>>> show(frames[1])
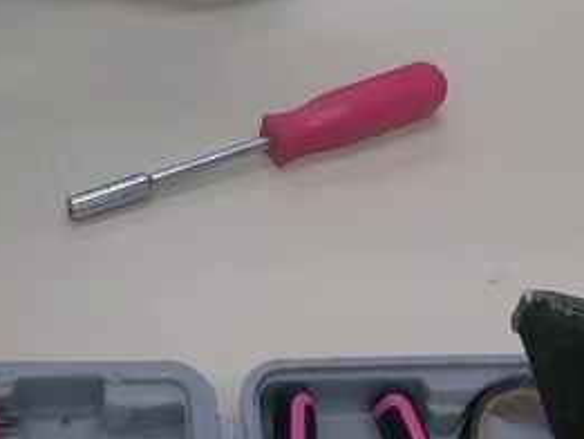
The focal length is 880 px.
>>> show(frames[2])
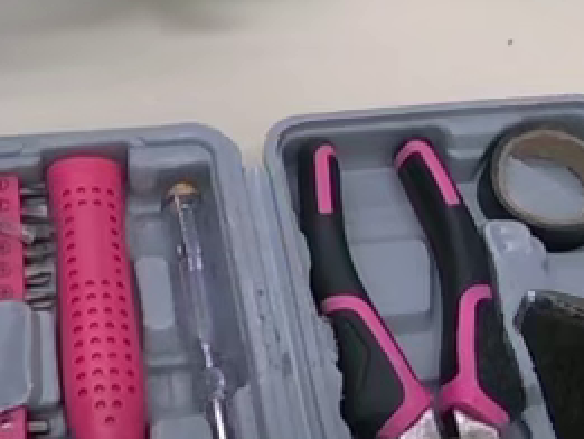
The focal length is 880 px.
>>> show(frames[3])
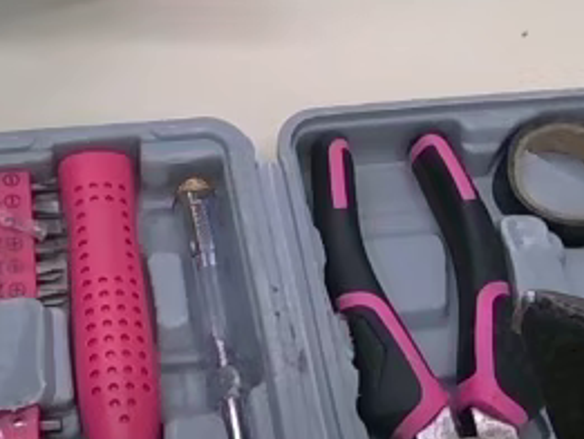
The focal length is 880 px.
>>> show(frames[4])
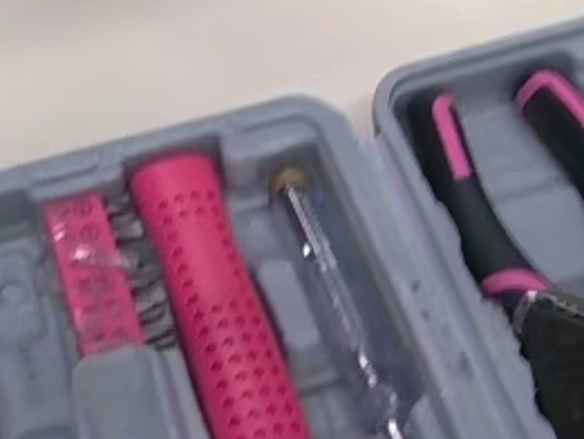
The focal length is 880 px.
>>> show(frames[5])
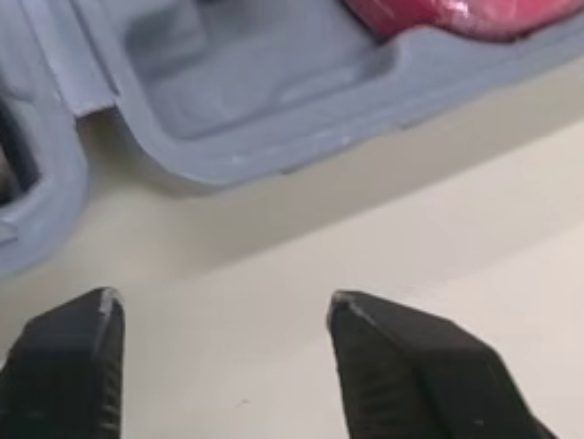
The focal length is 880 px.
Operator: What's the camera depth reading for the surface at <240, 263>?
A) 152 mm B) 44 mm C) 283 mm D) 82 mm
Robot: A)
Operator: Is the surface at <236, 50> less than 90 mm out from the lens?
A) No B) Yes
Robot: A)
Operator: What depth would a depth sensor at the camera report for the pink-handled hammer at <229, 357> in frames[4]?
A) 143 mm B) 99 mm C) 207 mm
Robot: C)
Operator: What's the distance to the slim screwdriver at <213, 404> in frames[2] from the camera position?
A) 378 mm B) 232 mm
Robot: B)
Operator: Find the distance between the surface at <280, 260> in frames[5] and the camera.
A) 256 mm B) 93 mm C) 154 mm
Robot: C)
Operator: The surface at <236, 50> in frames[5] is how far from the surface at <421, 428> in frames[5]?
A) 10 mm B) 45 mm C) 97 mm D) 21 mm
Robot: C)
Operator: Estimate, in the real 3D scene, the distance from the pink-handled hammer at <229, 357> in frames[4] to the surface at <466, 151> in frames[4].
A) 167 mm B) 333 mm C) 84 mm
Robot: C)
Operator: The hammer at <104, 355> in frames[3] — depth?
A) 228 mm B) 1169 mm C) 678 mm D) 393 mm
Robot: A)
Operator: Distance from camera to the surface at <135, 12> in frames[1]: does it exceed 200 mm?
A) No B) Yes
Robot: B)
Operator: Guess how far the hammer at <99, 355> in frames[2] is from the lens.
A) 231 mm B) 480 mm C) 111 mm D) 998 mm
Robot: A)
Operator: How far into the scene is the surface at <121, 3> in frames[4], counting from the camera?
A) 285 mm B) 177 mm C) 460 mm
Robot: A)
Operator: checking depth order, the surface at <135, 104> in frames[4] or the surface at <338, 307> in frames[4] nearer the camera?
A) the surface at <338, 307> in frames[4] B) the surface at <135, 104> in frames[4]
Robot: A)
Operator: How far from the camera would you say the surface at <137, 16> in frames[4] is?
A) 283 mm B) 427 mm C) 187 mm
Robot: A)
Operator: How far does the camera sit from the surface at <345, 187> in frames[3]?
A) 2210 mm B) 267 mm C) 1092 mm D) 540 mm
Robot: B)
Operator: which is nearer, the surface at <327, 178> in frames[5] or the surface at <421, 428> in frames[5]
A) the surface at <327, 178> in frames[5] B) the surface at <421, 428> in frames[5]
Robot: B)
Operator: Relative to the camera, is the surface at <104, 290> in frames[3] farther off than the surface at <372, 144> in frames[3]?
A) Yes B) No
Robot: B)
